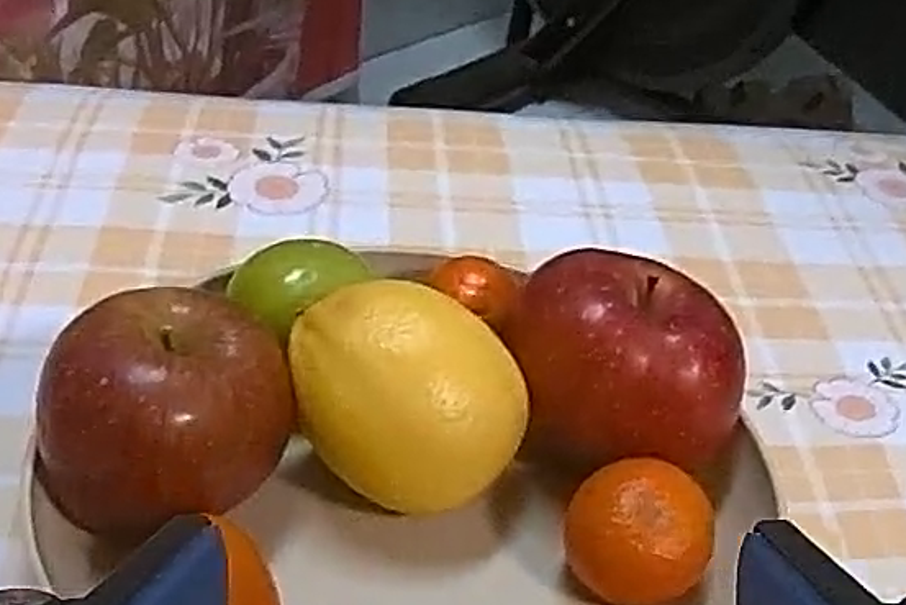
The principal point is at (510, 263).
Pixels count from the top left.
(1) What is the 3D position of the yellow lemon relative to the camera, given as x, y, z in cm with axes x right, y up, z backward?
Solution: (-1.5, -3.6, -29.6)
